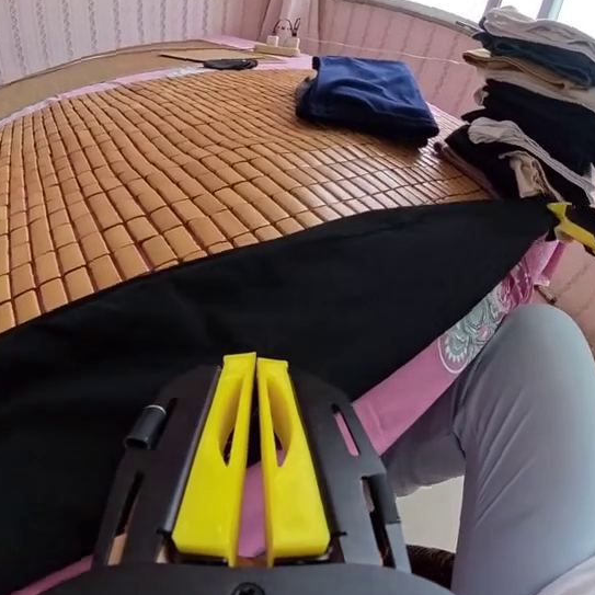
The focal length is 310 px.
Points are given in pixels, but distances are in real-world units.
dist the point at x=36, y=286 to the point at x=496, y=380 ... 565 mm.
Euclidean the point at x=277, y=339–the point at x=431, y=266 ... 214 mm.
the point at x=414, y=407 observed depth ... 285 mm.
the point at x=431, y=266 depth (from camera) ... 345 mm.
camera-to-point at x=496, y=380 distance ... 364 mm.
